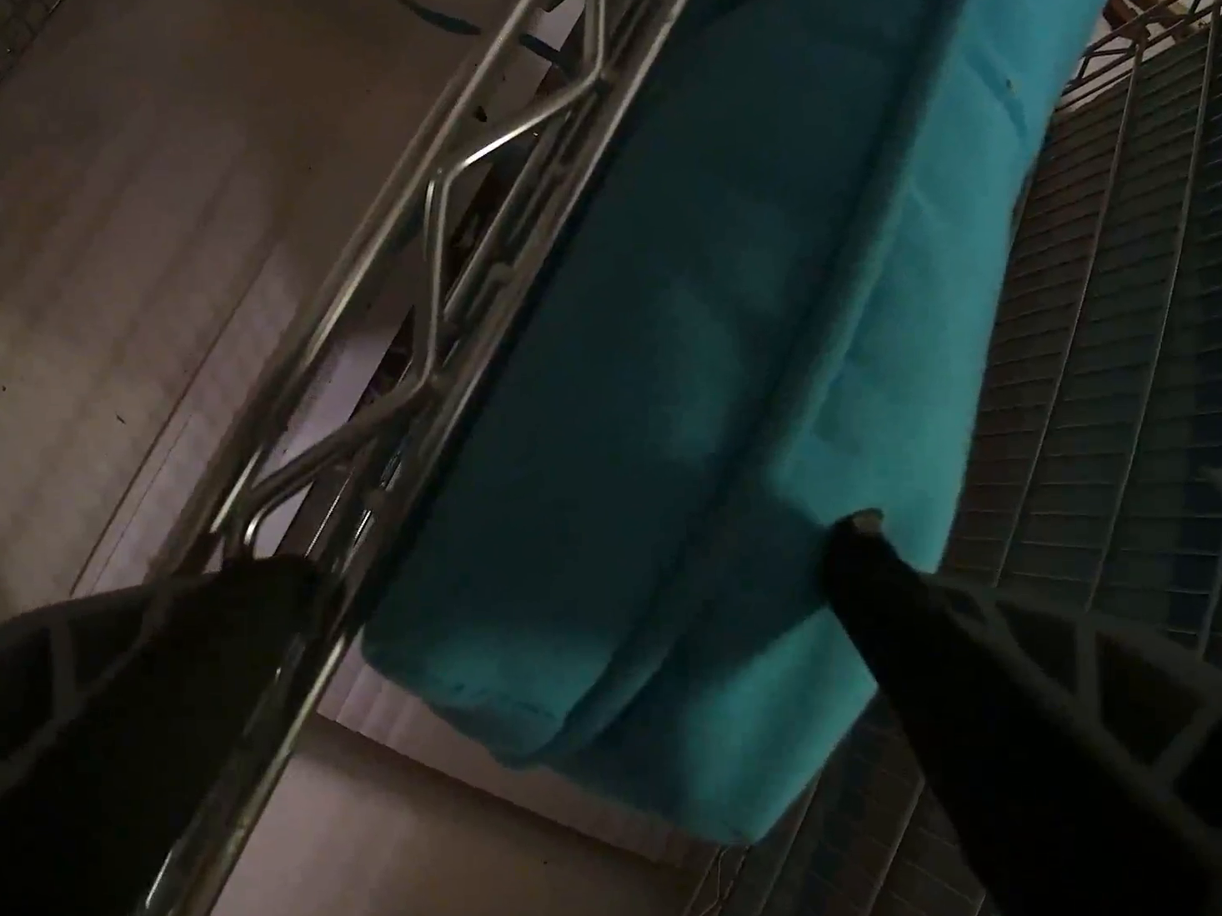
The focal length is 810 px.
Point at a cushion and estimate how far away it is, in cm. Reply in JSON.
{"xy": [788, 227], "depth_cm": 12.0}
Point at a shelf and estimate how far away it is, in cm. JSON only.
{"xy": [587, 82], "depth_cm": 13.8}
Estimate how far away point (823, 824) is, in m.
0.498
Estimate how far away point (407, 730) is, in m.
0.642
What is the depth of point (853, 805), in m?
0.484
